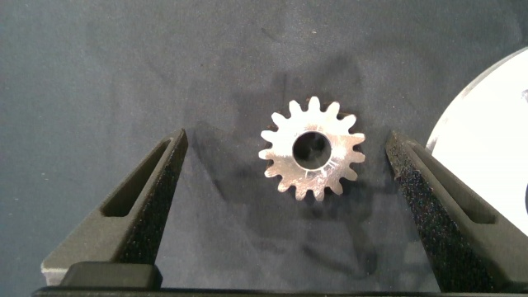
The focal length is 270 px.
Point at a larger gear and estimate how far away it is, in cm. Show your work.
Pixel: (312, 131)
Opposite edges: (310, 189), (314, 96)
Size in pixels = sqrt((314 - 310)^2 + (189 - 96)^2) = 93 px
True size ≈ 4.2 cm
Distance = focal length * true size / size in pixels = 270 * 4.2 / 93 = 12.2 cm
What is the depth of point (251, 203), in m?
0.138
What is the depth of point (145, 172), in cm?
9.5
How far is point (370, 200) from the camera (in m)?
0.133
